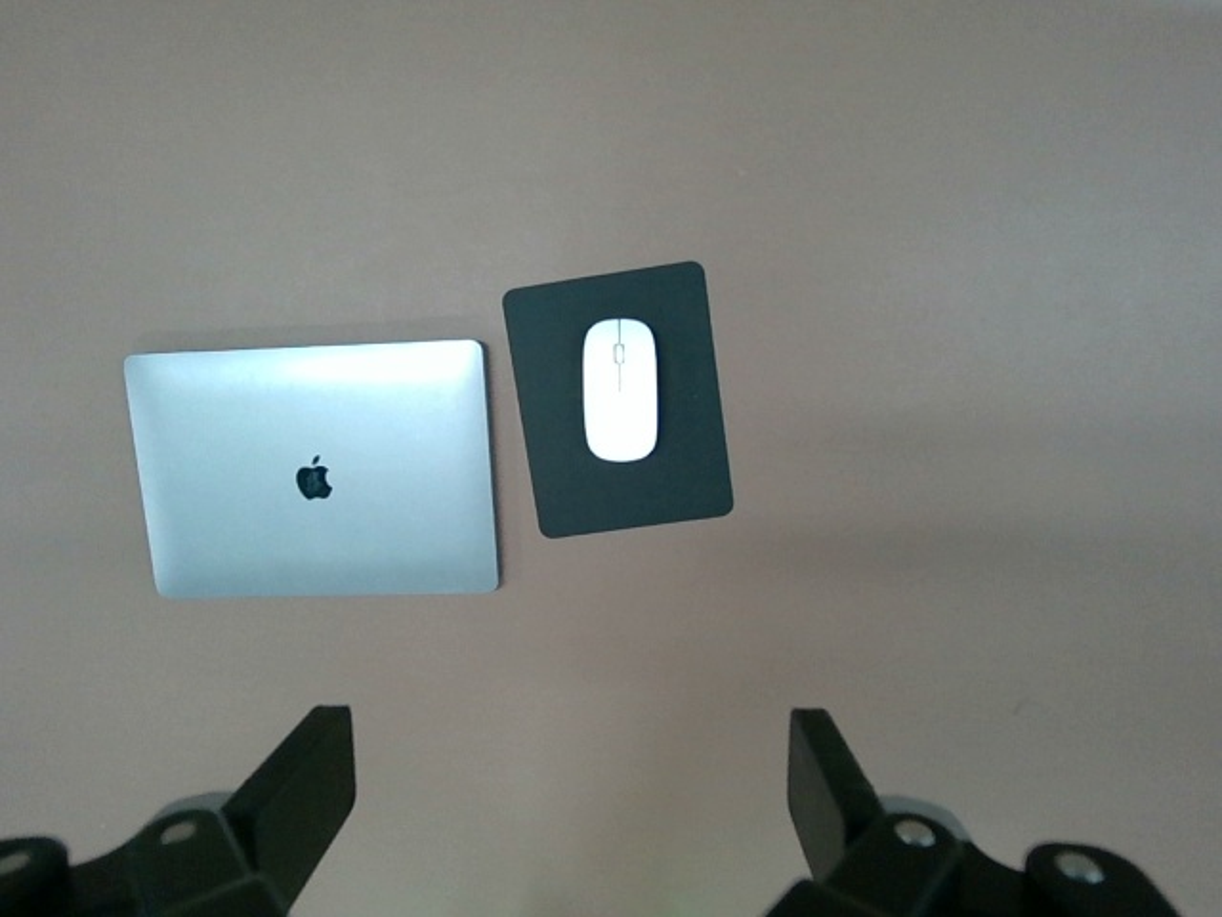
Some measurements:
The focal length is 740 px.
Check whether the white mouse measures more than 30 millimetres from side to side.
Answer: Yes
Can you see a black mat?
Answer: Yes
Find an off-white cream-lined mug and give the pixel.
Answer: The camera can't see the off-white cream-lined mug from here.
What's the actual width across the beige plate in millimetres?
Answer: I don't see the beige plate anywhere in the frame.
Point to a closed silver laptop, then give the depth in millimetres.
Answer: (308,469), 620 millimetres
